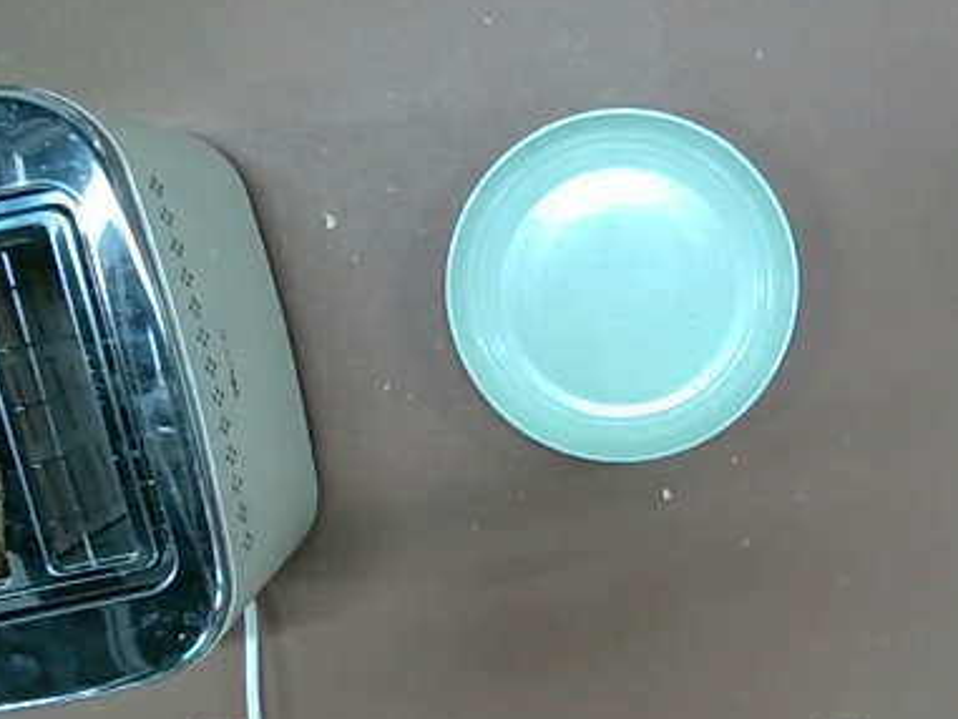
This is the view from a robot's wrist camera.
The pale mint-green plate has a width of twenty centimetres.
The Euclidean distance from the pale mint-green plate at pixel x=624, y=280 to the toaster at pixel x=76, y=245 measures twenty-nine centimetres.
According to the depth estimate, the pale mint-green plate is fifty-seven centimetres from the camera.
